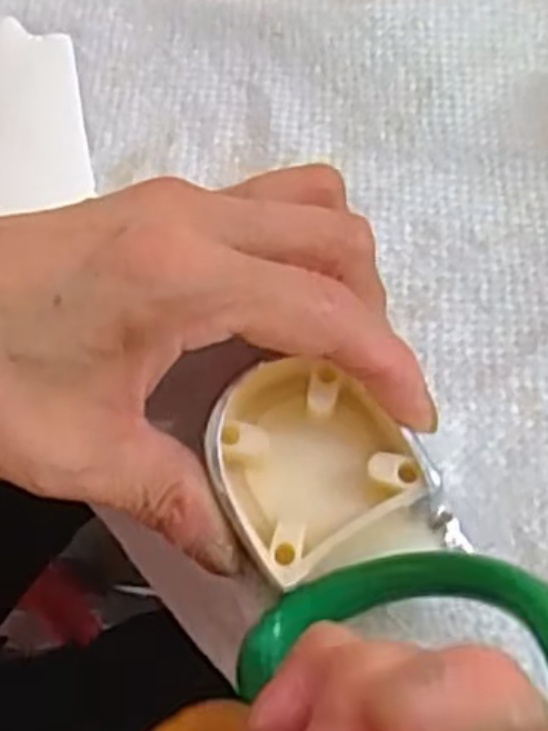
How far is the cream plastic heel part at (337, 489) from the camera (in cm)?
21.7
